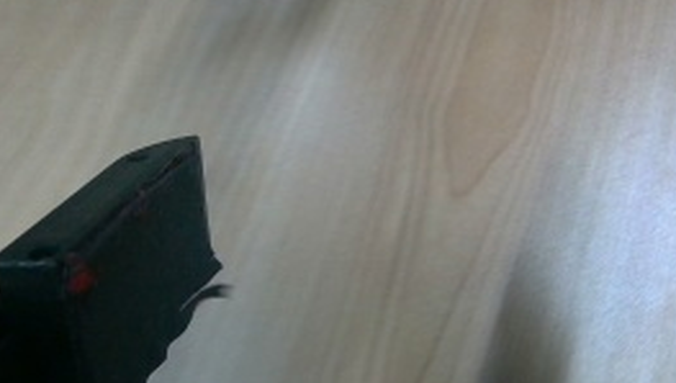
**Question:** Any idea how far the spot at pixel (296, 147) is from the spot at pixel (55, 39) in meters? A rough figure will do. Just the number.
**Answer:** 0.09

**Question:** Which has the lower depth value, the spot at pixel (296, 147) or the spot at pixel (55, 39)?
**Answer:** spot at pixel (296, 147)

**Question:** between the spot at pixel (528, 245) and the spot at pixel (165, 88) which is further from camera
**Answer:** spot at pixel (165, 88)

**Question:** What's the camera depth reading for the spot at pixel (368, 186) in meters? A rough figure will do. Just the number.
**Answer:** 0.16

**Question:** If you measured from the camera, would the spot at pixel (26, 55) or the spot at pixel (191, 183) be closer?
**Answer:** spot at pixel (191, 183)

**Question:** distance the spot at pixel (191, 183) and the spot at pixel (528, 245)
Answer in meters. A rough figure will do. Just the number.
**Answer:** 0.09

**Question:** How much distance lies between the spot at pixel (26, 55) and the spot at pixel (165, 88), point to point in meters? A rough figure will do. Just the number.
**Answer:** 0.05

